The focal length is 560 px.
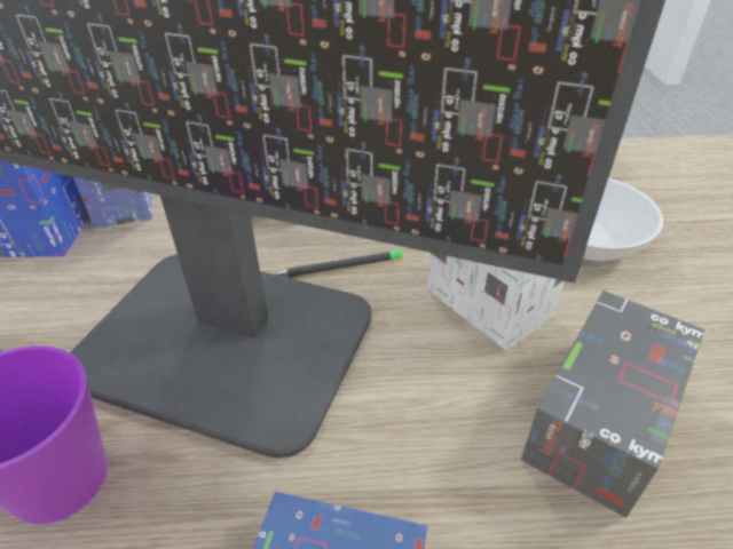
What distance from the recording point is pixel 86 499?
36.9cm

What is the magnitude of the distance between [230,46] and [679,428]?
15.61 inches

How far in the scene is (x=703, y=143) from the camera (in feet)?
2.383

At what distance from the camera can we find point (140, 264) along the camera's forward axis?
55.6 cm

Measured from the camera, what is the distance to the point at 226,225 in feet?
1.289

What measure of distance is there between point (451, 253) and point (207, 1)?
18.4 centimetres

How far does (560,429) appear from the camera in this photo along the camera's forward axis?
1.150 ft

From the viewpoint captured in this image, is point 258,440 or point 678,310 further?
point 678,310

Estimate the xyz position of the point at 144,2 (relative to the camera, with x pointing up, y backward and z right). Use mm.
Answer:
(141, -291, -115)

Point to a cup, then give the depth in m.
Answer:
(31,419), 0.386 m

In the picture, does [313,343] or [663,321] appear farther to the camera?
[313,343]

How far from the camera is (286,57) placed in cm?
28.4

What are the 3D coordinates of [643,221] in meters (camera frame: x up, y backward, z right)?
(0.053, -0.562, 0.276)

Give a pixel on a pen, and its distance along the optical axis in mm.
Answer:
(341, 263), 543 mm

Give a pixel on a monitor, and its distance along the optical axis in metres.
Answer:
[317, 148], 0.312 metres

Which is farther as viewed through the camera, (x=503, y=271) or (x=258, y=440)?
(x=503, y=271)

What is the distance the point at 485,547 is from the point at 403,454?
0.261 ft

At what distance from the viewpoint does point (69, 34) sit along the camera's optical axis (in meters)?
0.321

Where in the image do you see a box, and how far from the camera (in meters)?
(614, 402), 0.354 meters

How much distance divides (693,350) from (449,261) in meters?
0.190

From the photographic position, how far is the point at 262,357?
1.485 ft
